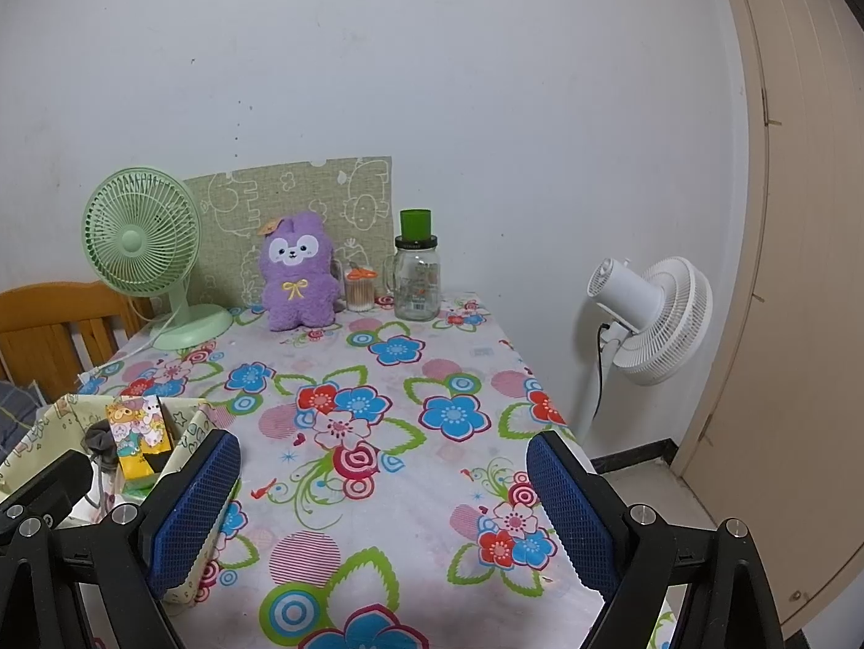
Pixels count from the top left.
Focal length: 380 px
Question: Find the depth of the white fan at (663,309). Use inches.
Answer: 24.0 in

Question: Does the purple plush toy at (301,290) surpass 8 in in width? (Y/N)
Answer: N

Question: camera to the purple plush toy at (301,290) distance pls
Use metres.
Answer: 0.642 m

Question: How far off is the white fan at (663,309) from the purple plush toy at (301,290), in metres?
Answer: 0.708 m

